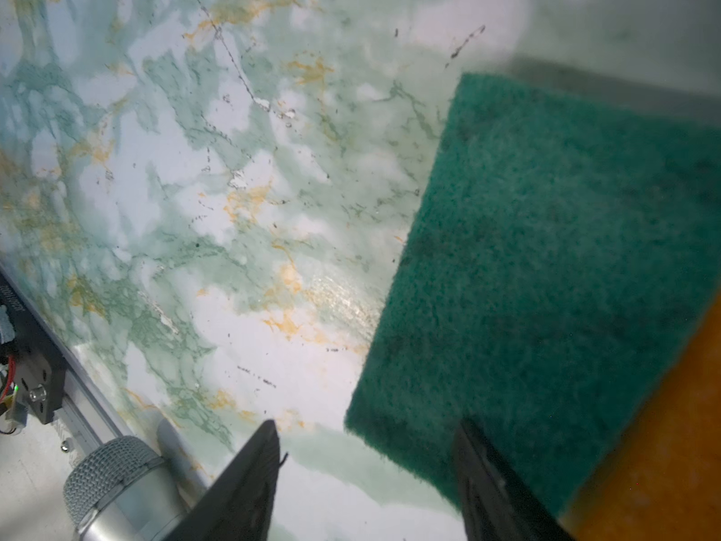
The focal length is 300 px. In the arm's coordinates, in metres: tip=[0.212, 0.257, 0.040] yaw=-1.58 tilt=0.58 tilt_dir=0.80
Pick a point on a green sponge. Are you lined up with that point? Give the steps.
Green sponge: pixel (590, 215)
Going straight down, the gripper lands at: (377, 415)
Gap right in the image: about 0.056 m
Gap up in the image: about 0.063 m
Image right, in the arm's axes = (cos(yaw), sin(yaw)) = (cos(-1.58), sin(-1.58)) = (-0.009, -1.000)
Image up, in the arm's axes = (-sin(yaw), cos(yaw)) = (1.000, -0.009)
Move = gap right * image right + gap up * image up = 0.056 * (-0.009, -1.000) + 0.063 * (1.000, -0.009) = (0.062, -0.057) m
Goal = tip + move = (0.212, 0.257) + (0.062, -0.057) = (0.274, 0.200) m
Distance to move = sqrt(0.062^2 + (-0.057)^2) = 0.084 m
Lined up (within 0.02 m)? 0.084 >= 0.02, so no
